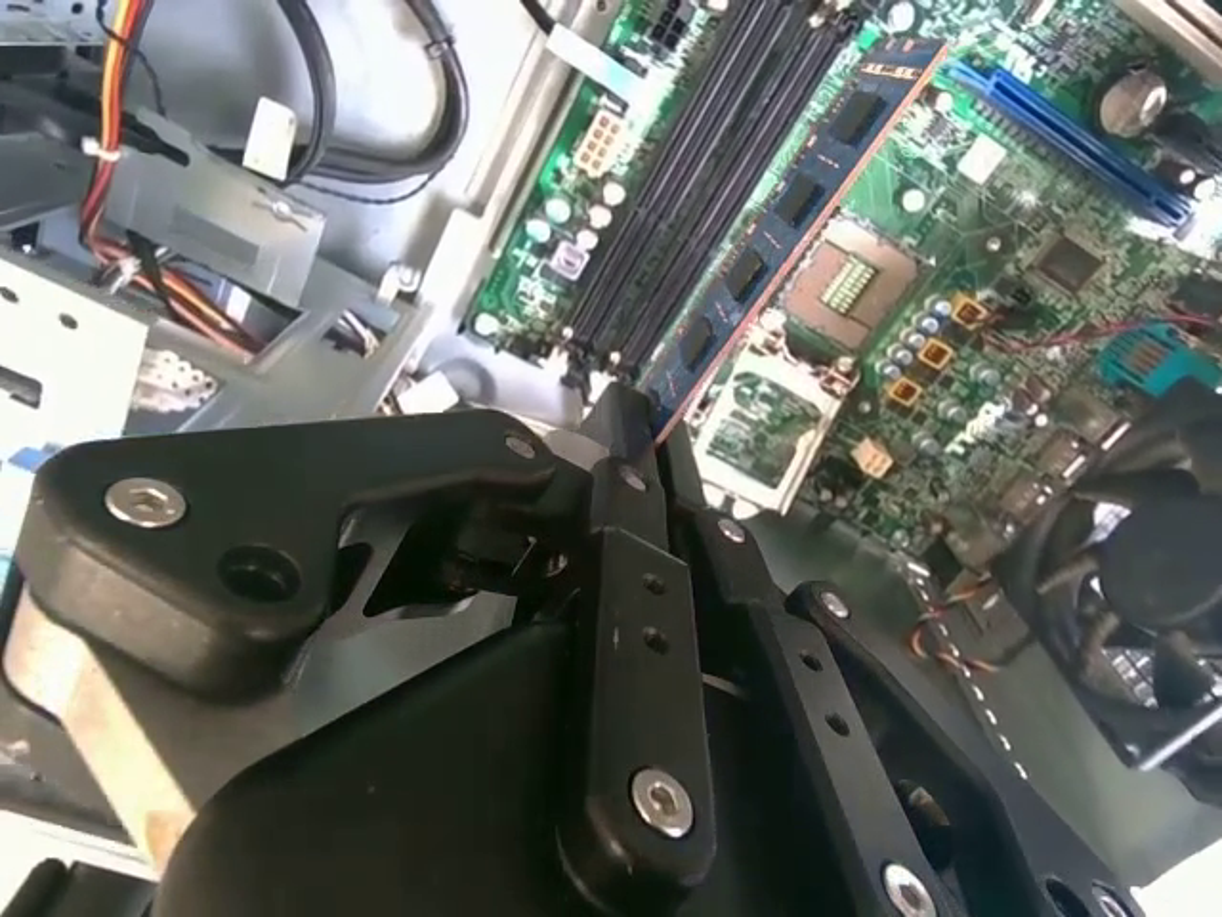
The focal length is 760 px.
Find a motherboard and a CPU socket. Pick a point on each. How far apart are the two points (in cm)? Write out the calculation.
Motherboard: pixel (1011, 251), depth ≈ 27.3 cm
CPU socket: pixel (839, 287), depth ≈ 28.0 cm
Difference across the image ≈ 6.2 cm
Depth difference = 28.0 - 27.3 = 0.7 cm
Straight-line distance = sqrt(difference across the image^2 + depth difference^2) = sqrt(6.2^2 + 0.7^2) = 6.2 cm
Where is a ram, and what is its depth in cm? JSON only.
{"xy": [802, 211], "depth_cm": 13.6}
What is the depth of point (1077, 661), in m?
0.235
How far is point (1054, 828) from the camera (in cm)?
8.3
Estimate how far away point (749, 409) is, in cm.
30.5
